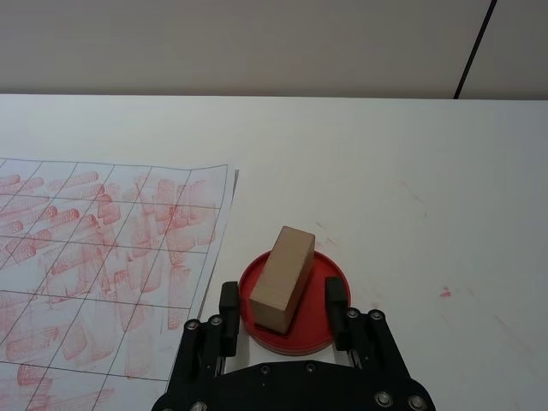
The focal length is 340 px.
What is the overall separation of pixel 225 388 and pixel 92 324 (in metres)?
0.130

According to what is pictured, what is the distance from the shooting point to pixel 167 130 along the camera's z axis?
0.311 metres

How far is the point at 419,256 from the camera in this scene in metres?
0.223

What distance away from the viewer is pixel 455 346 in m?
0.184

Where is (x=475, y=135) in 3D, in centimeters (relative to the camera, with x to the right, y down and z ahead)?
(18.1, -6.2, 29.8)

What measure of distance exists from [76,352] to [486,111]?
1.236 feet

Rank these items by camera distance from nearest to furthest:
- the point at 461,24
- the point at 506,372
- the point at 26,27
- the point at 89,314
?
the point at 506,372
the point at 89,314
the point at 461,24
the point at 26,27

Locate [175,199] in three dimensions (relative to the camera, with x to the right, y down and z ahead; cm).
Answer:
(-7.5, -0.5, 26.0)

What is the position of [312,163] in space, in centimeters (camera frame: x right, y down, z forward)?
(3.3, -3.5, 28.2)

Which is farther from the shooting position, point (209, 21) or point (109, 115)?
point (109, 115)

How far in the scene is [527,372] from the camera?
0.573ft

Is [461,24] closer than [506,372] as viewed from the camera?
No

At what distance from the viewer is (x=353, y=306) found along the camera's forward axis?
20.0cm

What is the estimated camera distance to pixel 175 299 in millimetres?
207

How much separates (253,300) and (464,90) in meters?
0.303

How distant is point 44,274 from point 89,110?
0.187 m

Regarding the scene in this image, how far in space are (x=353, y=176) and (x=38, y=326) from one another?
0.771 feet

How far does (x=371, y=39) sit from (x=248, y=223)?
0.200 metres

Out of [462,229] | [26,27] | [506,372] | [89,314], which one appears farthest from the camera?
[26,27]

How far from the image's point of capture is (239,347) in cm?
18.4

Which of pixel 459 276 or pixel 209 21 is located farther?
pixel 209 21

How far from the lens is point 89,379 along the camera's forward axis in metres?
0.176

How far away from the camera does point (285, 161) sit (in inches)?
11.18
